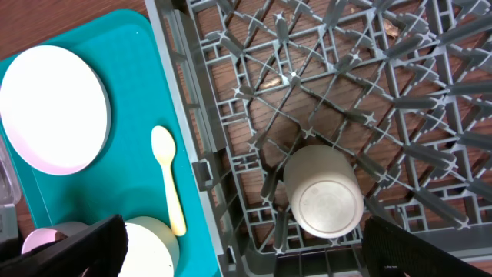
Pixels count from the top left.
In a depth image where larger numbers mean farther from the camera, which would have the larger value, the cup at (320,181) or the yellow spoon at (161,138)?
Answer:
the yellow spoon
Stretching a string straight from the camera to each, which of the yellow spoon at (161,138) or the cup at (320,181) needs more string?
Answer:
the yellow spoon
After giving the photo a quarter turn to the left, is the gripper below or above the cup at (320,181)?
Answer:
below
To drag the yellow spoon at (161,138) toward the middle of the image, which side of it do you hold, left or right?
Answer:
right
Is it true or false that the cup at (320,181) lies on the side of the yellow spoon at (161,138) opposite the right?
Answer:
false
